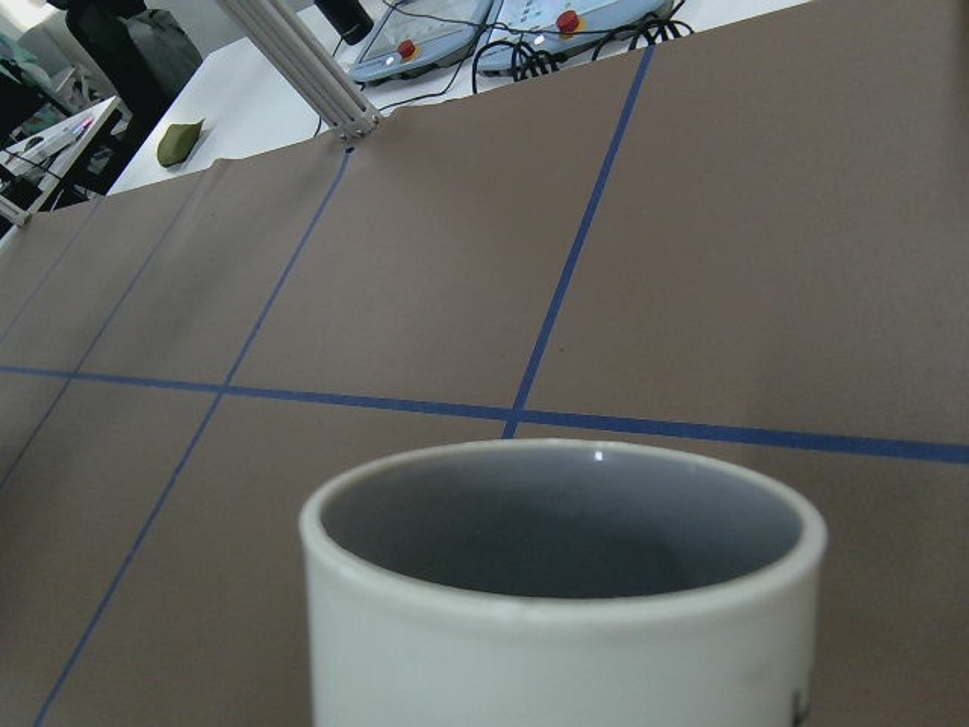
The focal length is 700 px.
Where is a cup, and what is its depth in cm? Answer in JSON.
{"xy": [560, 605], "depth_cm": 8.7}
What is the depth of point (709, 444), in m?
0.428
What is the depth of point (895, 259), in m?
0.429
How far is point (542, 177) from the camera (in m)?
0.676
